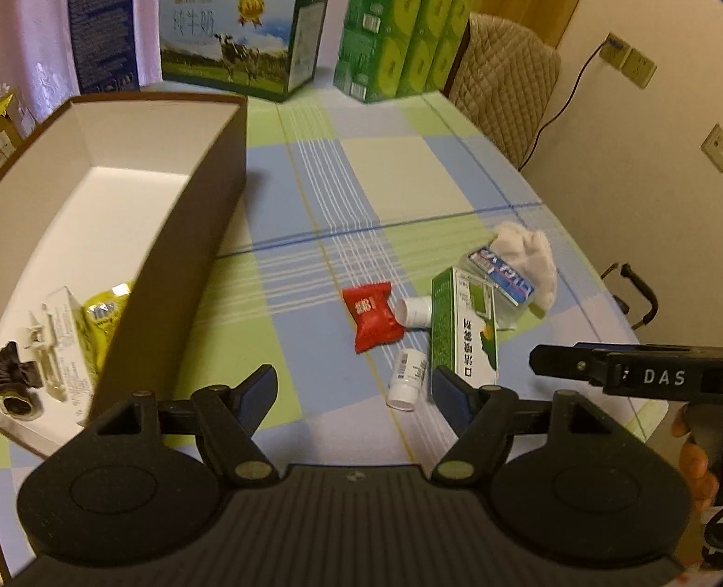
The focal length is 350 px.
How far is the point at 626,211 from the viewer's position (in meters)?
0.722

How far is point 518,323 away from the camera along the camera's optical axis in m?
0.358

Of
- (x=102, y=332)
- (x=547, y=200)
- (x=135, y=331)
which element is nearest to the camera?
(x=135, y=331)

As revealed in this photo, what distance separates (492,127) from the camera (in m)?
0.844

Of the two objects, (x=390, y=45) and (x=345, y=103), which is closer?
(x=390, y=45)

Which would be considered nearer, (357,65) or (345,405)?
(345,405)

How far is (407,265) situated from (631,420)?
35.5 cm

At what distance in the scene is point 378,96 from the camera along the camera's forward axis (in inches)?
21.51

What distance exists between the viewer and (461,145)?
0.536 meters

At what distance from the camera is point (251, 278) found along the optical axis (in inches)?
12.66

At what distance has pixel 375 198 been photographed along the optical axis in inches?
16.41

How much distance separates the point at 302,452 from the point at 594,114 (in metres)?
1.053

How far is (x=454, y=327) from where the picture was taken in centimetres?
27.5

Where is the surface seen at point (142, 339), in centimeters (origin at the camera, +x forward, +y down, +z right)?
(17.9, 2.9, -13.3)

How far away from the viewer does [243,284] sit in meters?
0.316

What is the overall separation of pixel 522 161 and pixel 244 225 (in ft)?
3.231

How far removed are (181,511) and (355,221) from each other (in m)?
0.365

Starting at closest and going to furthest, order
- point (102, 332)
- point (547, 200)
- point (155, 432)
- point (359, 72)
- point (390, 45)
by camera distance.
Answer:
point (155, 432) → point (102, 332) → point (390, 45) → point (359, 72) → point (547, 200)

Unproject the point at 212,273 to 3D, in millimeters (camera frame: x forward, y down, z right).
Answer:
(315, -20, -145)

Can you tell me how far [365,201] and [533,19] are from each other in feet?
2.626

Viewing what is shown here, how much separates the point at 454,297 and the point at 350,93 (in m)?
0.453

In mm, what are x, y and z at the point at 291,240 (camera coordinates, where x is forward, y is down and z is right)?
(355, -56, -74)

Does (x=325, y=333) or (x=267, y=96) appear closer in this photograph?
(x=325, y=333)
